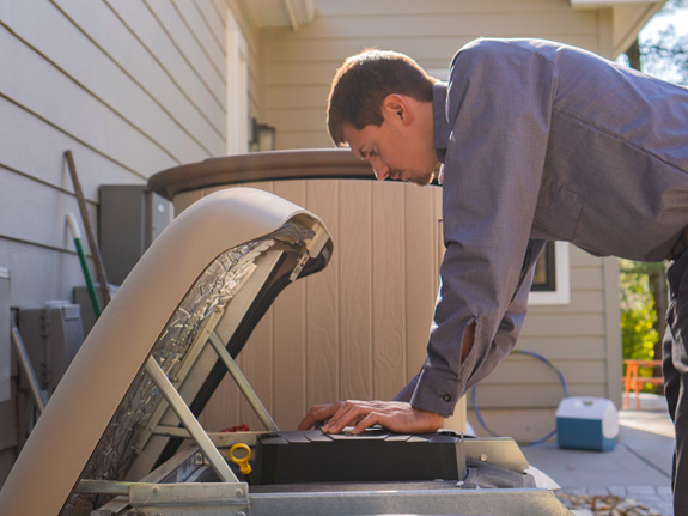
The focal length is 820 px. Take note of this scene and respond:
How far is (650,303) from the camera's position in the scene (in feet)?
52.6

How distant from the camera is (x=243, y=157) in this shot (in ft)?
7.23

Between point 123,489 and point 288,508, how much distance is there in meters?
0.23

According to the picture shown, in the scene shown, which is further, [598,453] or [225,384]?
[598,453]

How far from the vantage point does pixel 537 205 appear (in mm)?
1662

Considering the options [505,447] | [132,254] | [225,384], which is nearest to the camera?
[505,447]

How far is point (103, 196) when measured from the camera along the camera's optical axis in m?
3.13

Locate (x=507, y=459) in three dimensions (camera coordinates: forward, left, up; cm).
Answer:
(153, -31, -38)

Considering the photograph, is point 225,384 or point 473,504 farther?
point 225,384

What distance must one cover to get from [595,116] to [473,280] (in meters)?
0.43

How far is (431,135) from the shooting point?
1.81 meters

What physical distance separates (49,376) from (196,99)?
2.77 meters

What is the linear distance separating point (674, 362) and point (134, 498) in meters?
1.10

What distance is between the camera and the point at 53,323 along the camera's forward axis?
2.41 metres

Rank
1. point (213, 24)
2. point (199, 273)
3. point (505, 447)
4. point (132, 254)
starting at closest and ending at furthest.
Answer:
1. point (199, 273)
2. point (505, 447)
3. point (132, 254)
4. point (213, 24)

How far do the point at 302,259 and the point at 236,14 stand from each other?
4.87 meters

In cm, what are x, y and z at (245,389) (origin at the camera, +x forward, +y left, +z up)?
(173, 21, -28)

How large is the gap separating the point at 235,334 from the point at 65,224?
52.2 inches

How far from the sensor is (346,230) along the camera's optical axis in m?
2.27

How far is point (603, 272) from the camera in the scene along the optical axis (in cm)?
681

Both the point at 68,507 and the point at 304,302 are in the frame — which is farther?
the point at 304,302

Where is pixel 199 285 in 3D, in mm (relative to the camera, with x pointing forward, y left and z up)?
(1302, 231, -44)

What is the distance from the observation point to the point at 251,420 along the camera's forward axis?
221 centimetres
